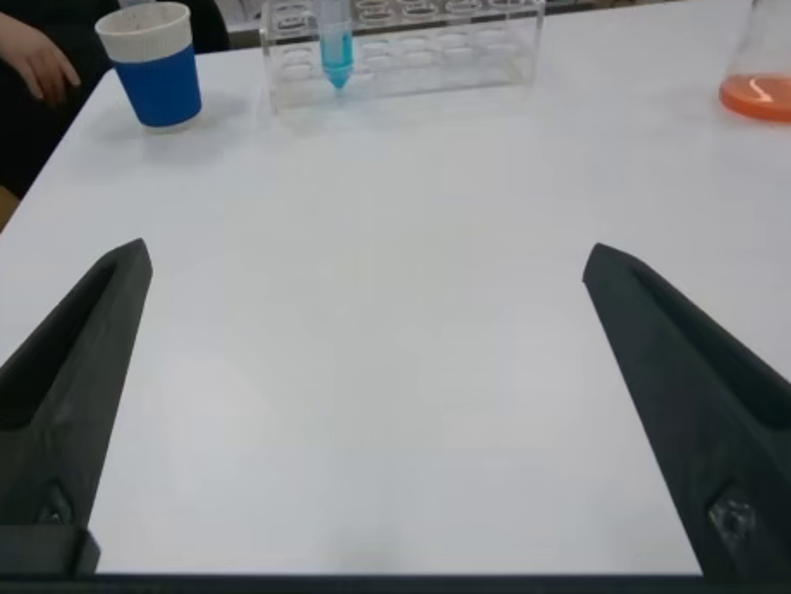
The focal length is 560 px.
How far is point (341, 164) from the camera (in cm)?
43.0
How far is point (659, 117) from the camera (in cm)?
43.5
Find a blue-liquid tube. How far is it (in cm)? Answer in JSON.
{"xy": [331, 31], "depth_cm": 46.4}
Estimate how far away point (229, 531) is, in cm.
23.1
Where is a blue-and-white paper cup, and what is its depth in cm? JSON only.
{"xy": [145, 33], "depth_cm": 42.8}
